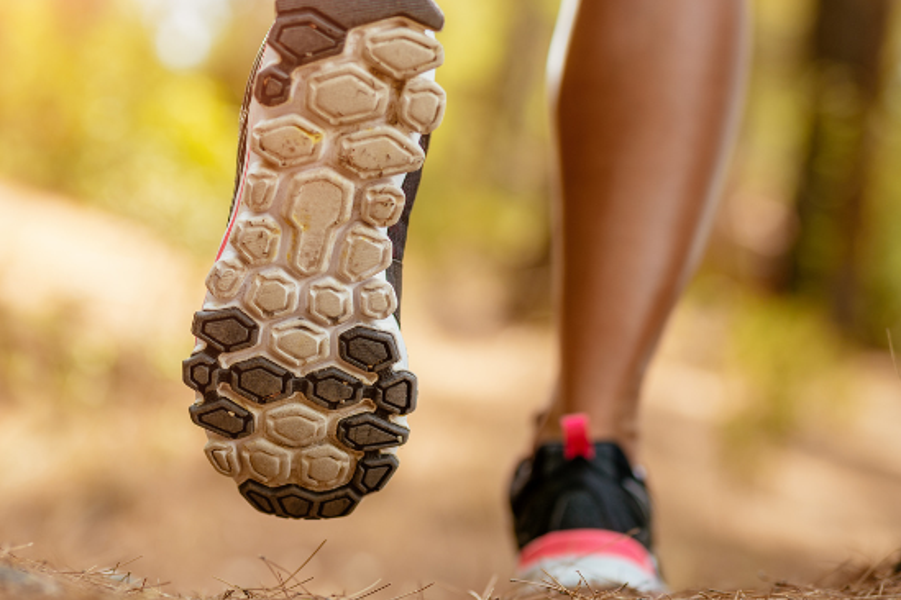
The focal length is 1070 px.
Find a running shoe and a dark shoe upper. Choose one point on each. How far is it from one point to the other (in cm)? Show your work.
Running shoe: pixel (322, 243), depth ≈ 45.8 cm
Dark shoe upper: pixel (580, 494), depth ≈ 57.0 cm
Gap in the image plane ≈ 18.6 cm
Depth gap = 57.0 − 45.8 = 11.2 cm
Total distance = √(gap in the image plane² + depth gap²) = √(18.6² + 11.2²) = 21.7 cm
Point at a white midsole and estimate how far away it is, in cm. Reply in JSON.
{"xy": [591, 574], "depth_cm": 53.4}
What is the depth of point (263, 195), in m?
0.455
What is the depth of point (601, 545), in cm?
55.4
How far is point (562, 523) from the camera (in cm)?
56.3
